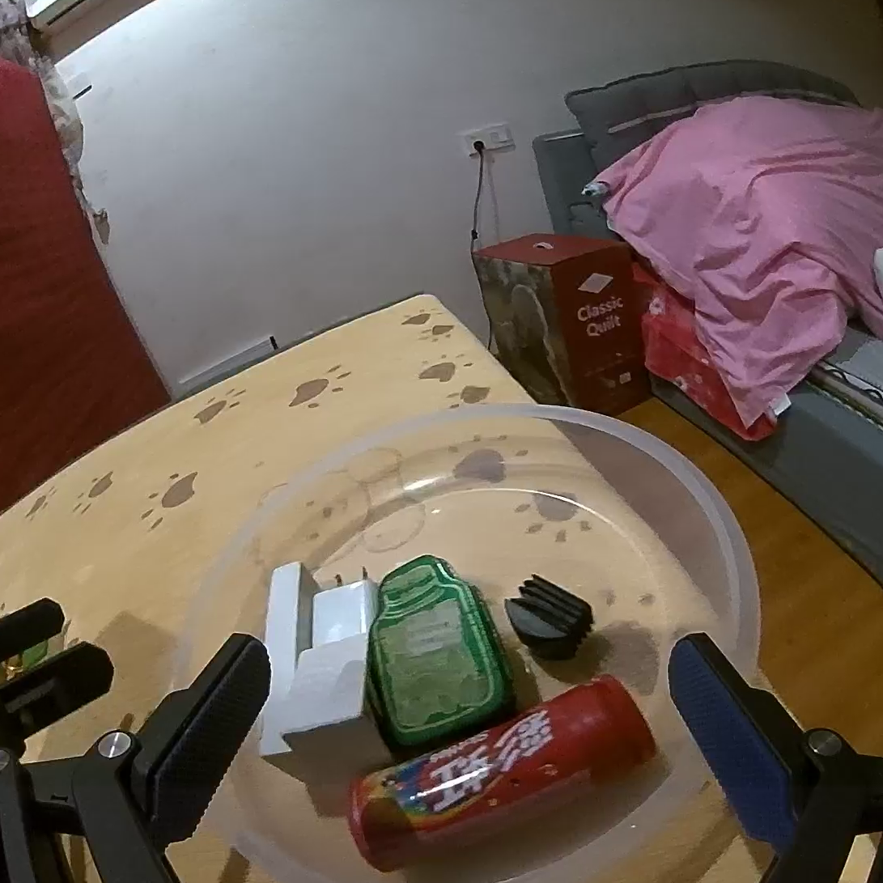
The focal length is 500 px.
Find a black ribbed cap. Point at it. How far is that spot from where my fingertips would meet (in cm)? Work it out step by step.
Where the fingertips would meet: at (476, 633), depth ~ 12.9 cm
Black ribbed cap: at (551, 613), depth ~ 17.1 cm
Forward = object depth - fingertip depth = 17.1 - 12.9 = 4.2 cm
Right of the fingertips ~ 2.7 cm
Down from the fingertips ~ 0.5 cm
Straight-line distance = sqrt(forward**2 + right**2 + down**2) = sqrt(4.2**2 + 2.7**2 + 0.5**2) = 5.0 cm
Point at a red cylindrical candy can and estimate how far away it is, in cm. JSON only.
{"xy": [503, 767], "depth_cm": 12.3}
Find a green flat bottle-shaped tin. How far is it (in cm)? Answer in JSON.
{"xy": [438, 658], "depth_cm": 15.5}
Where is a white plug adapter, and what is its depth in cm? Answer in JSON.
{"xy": [320, 658], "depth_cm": 16.7}
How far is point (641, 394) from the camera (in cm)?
148.9
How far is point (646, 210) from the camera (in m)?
1.18
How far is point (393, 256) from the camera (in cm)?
159.0
